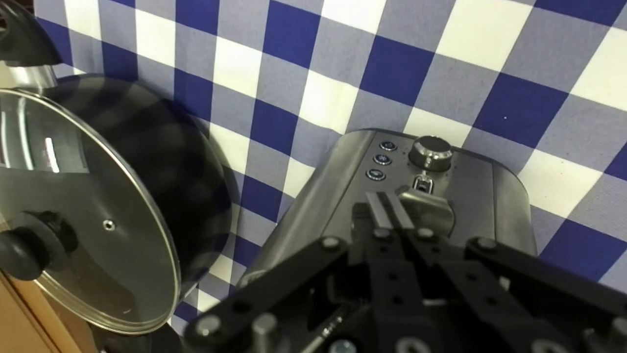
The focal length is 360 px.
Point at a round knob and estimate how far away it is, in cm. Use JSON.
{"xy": [429, 153], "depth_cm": 22.3}
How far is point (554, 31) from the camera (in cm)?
21.9
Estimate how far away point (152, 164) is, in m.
0.28
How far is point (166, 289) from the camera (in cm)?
30.8
